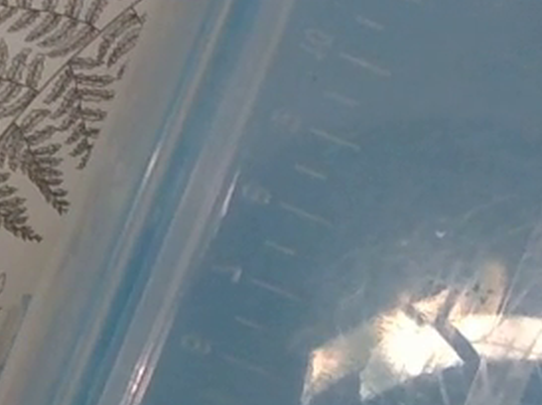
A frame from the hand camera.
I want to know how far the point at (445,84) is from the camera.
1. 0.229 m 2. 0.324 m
1.

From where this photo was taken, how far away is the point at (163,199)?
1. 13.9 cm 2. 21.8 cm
2.

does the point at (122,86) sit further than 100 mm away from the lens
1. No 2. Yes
2.

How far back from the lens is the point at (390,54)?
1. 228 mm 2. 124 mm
1.

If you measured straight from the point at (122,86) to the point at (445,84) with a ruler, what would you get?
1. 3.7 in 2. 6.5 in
1.

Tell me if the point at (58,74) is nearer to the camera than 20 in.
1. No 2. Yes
2.

